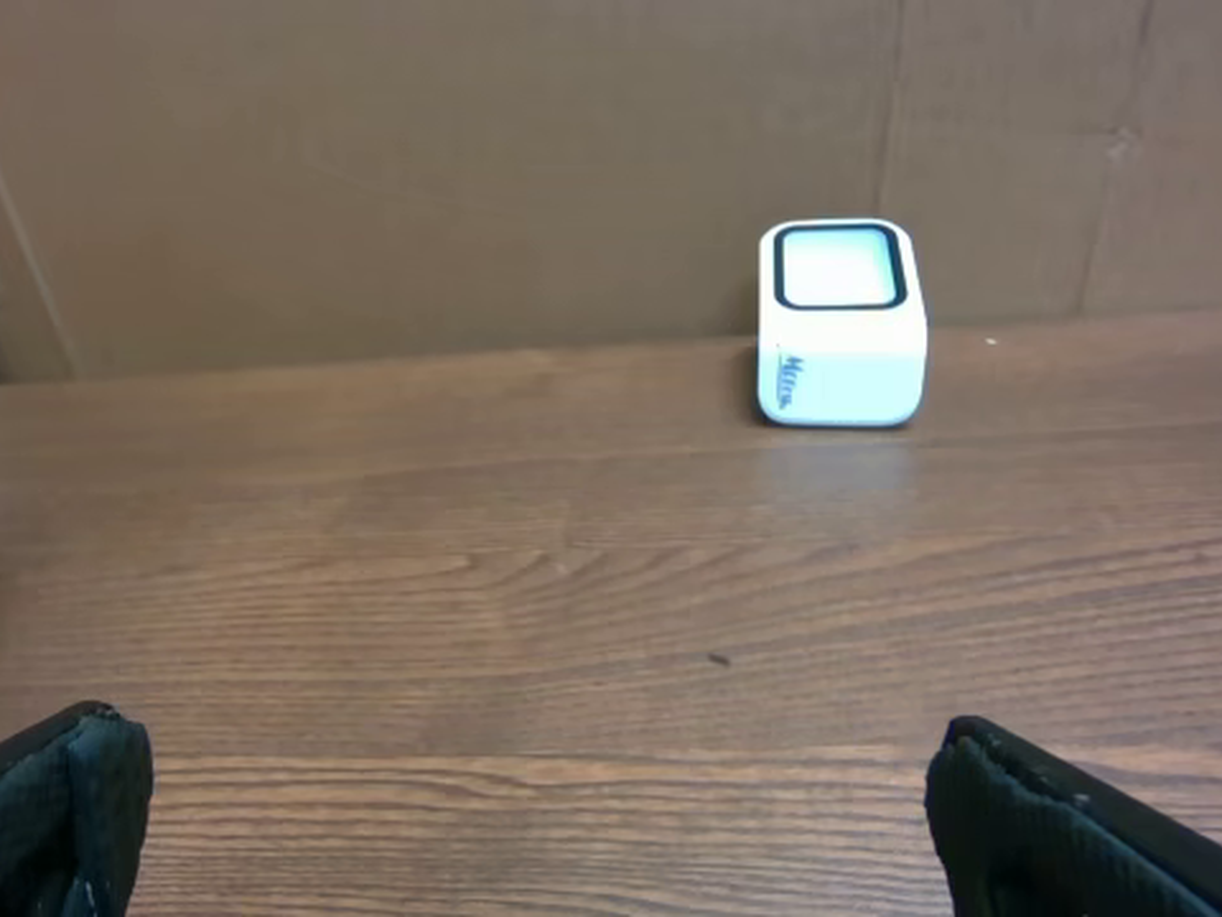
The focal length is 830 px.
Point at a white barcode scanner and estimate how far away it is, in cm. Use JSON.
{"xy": [841, 294], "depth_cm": 47.5}
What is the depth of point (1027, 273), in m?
0.573
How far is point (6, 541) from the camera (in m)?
0.467
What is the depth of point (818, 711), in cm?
30.5
